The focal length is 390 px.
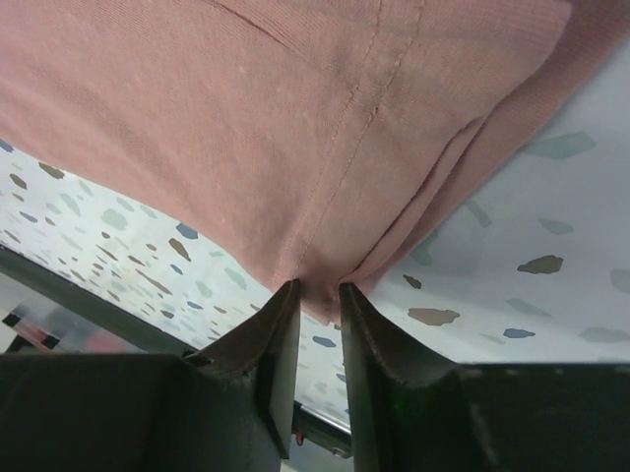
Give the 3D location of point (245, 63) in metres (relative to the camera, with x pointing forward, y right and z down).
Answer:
(0.098, -0.020, -0.045)

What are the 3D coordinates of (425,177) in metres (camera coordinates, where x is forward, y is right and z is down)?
(0.098, 0.026, -0.016)

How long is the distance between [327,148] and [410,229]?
3.4cm

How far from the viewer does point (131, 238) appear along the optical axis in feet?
0.778

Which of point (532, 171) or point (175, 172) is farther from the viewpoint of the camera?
point (175, 172)

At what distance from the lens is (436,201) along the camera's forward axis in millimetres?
106

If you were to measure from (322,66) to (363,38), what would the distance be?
1.4 cm

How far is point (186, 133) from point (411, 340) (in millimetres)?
97

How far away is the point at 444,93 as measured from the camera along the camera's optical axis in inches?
3.05

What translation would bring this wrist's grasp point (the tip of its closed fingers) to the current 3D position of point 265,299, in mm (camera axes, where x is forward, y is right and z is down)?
(72, -31, 15)

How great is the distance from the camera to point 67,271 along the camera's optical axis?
37.6 centimetres

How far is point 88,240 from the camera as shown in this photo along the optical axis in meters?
0.277

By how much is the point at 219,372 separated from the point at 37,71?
141 mm

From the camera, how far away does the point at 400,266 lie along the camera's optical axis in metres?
0.143

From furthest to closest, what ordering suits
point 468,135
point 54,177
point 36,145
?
point 54,177, point 36,145, point 468,135

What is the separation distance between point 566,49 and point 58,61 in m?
0.149

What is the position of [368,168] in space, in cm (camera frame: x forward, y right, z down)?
(10.2, 1.2, -1.9)

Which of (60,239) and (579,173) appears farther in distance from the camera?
(60,239)

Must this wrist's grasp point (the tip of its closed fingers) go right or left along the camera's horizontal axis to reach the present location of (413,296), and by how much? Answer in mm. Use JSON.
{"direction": "right", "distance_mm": 38}

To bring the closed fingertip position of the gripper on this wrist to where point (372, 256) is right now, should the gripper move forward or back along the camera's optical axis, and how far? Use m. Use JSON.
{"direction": "back", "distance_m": 0.019}

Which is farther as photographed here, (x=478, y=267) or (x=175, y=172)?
(x=175, y=172)

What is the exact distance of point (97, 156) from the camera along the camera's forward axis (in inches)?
6.45

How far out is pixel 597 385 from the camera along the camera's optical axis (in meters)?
0.032

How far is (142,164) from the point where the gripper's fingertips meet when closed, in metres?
0.087

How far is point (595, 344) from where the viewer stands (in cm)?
12.9

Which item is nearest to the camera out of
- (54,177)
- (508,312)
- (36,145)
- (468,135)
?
(468,135)

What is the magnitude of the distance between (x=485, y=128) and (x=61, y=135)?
0.550 ft
